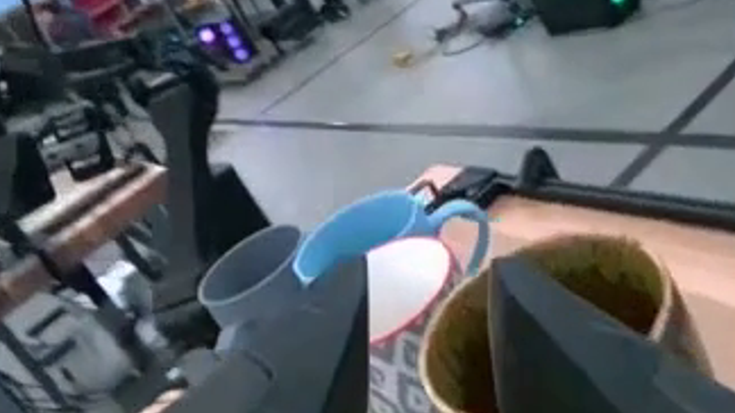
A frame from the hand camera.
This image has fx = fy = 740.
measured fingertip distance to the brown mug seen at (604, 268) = 210 mm.
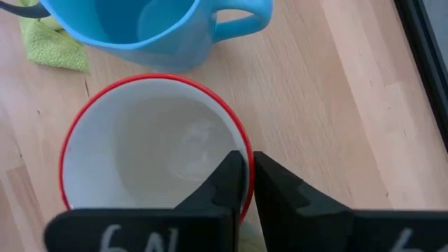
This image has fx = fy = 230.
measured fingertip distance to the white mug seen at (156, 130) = 56 mm.
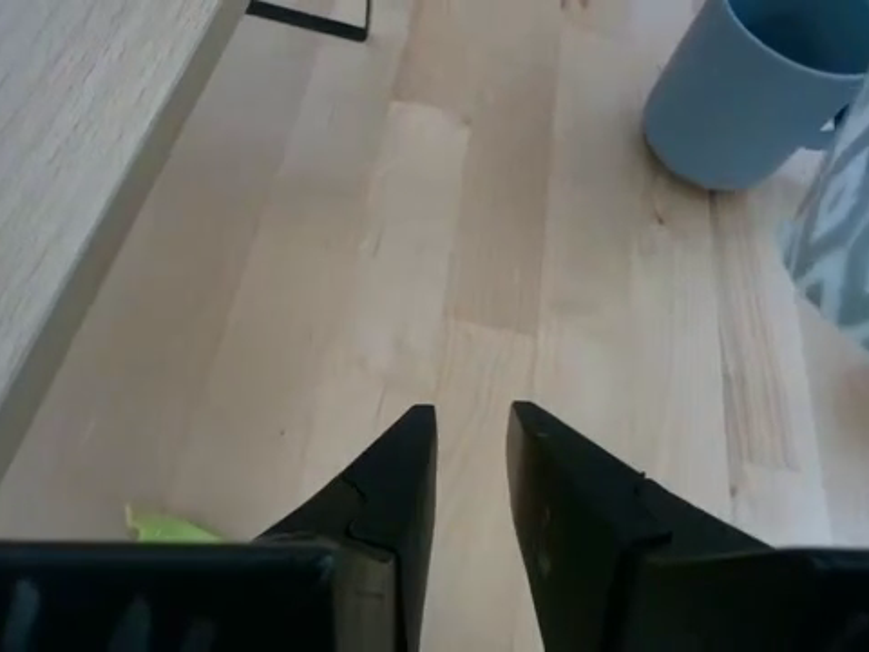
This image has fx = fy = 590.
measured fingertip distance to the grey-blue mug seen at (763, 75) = 250 mm.
